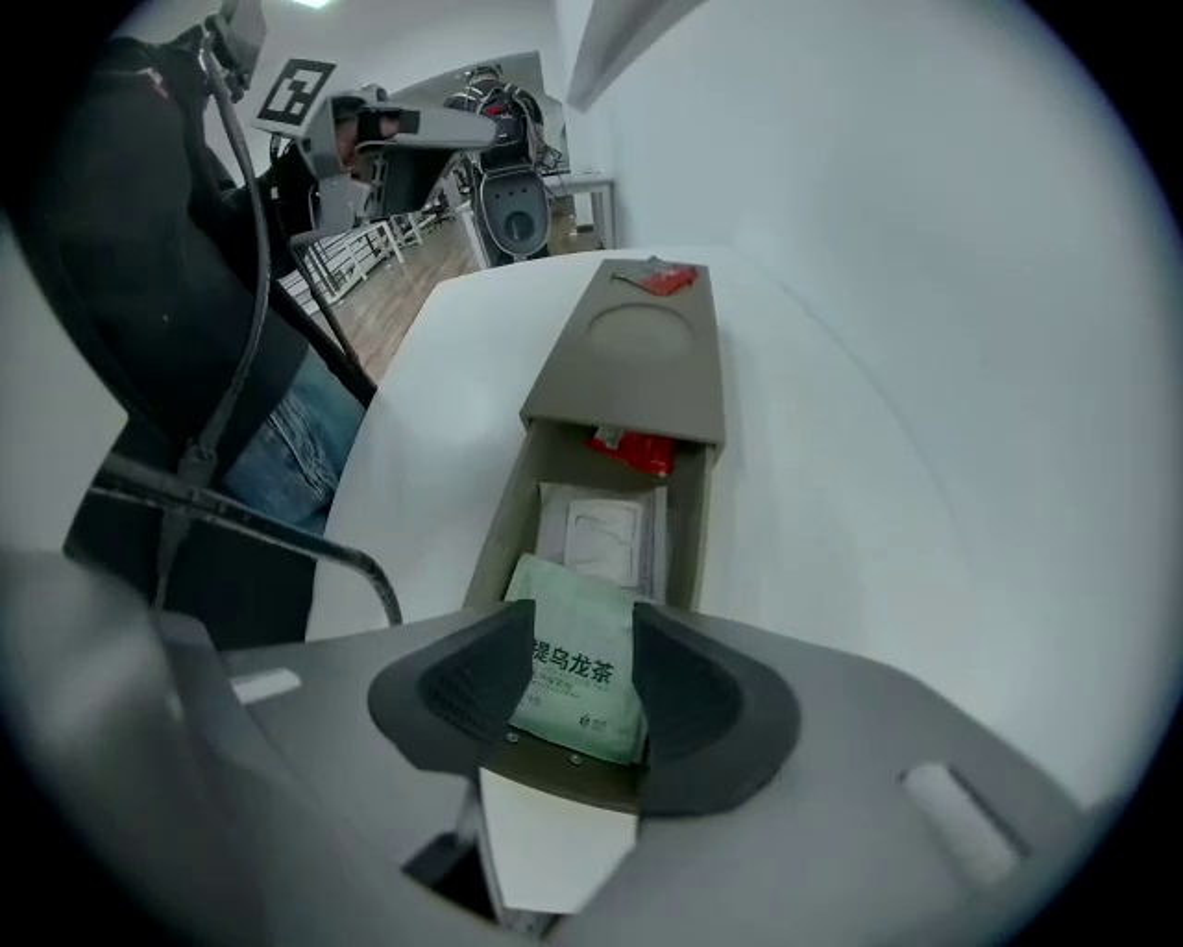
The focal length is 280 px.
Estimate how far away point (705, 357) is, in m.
0.178
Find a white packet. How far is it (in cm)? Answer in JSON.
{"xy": [596, 537], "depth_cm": 17.8}
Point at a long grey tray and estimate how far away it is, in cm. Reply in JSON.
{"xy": [638, 400], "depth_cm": 16.4}
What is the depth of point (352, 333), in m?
2.314
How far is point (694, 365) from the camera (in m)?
0.176
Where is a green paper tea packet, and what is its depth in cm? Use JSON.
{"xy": [575, 648], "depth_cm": 14.2}
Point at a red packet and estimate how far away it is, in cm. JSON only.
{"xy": [629, 448], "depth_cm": 20.7}
